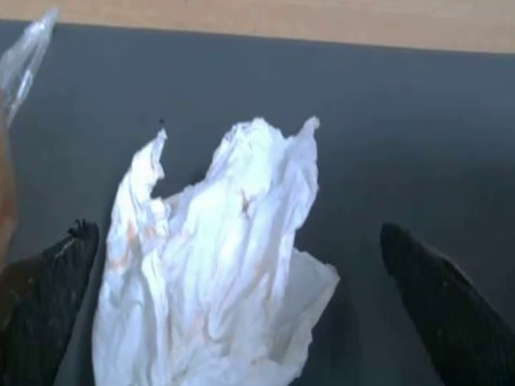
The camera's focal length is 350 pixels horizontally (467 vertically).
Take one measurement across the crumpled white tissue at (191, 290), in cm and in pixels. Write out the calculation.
Actual span ~ 8.1 cm
Opposite edges: (97, 303), (337, 272)
Span in the image = sqrt((337 - 97)**2 + (303 - 272)**2) = 242 px
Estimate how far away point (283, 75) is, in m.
0.20
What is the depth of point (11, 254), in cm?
12.3
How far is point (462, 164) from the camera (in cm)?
19.1
